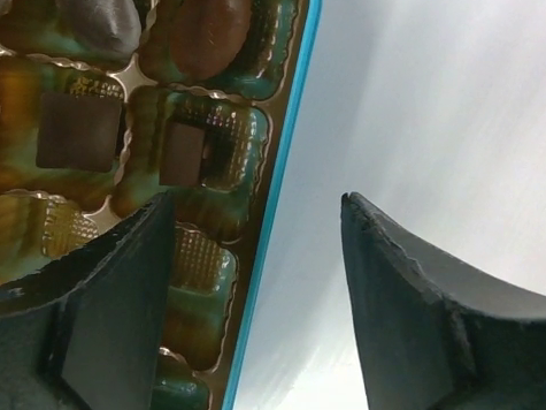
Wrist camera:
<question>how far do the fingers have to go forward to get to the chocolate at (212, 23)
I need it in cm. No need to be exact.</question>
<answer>Ignoring sideways offset, the chocolate at (212, 23) is ahead of the fingertips along the tool axis by 5cm.</answer>
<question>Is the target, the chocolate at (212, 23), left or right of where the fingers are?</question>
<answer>The side of the gripper that the chocolate at (212, 23) is on is the left.</answer>
